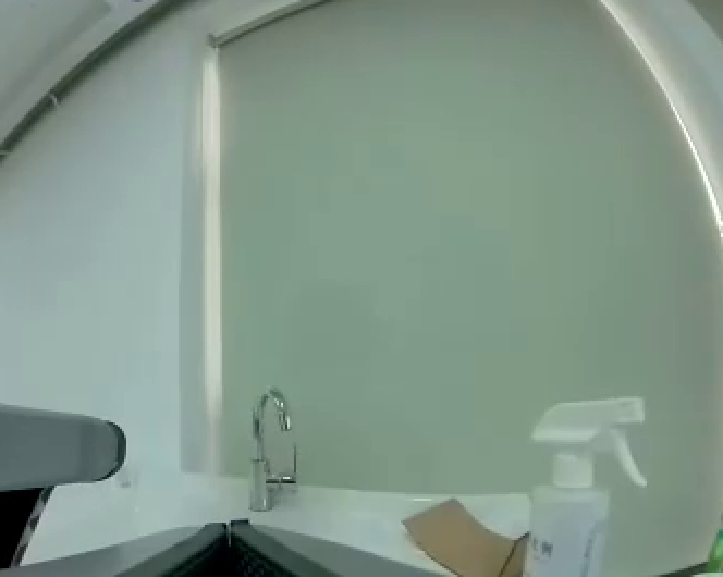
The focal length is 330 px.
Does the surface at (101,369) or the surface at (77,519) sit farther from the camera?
surface at (101,369)
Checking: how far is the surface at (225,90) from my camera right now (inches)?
47.5
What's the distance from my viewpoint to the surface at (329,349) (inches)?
34.7
